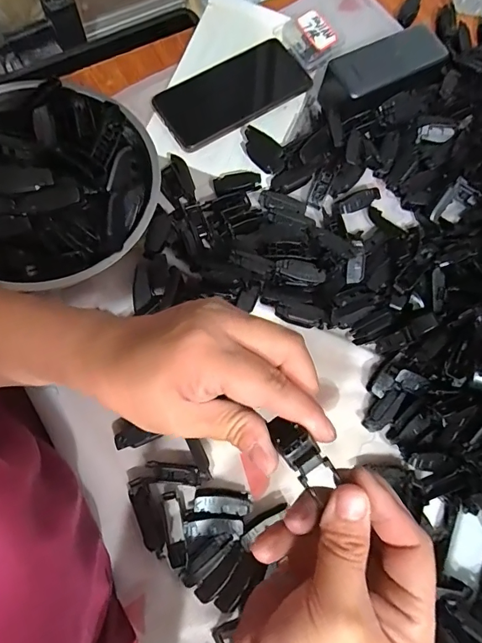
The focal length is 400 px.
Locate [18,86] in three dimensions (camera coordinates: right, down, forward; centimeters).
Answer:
(-20.6, -21.7, 37.1)

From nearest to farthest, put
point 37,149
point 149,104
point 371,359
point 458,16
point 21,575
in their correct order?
point 21,575 < point 37,149 < point 371,359 < point 149,104 < point 458,16

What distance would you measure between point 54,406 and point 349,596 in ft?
0.938

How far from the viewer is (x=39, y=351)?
22.1 centimetres

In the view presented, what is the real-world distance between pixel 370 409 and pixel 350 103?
0.311 meters

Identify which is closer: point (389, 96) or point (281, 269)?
point (281, 269)

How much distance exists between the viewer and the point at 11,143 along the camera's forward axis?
1.103ft

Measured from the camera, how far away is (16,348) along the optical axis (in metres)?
0.226

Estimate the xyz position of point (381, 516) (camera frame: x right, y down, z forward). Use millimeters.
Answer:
(63, 87, 181)

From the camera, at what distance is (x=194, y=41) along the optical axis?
460mm

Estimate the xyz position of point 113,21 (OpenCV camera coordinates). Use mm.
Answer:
(-350, -821, 1101)

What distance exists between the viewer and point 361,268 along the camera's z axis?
15.44 inches

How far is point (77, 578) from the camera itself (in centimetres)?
23.9

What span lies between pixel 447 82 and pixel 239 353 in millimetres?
446

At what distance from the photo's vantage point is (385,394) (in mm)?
369

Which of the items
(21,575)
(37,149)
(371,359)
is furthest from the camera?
(371,359)

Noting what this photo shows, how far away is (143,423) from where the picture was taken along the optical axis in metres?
0.200

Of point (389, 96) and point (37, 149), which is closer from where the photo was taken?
point (37, 149)

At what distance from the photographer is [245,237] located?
15.59 inches

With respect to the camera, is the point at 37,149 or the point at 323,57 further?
the point at 323,57

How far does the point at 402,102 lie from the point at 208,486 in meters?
0.433

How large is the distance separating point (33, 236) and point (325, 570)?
0.336 meters
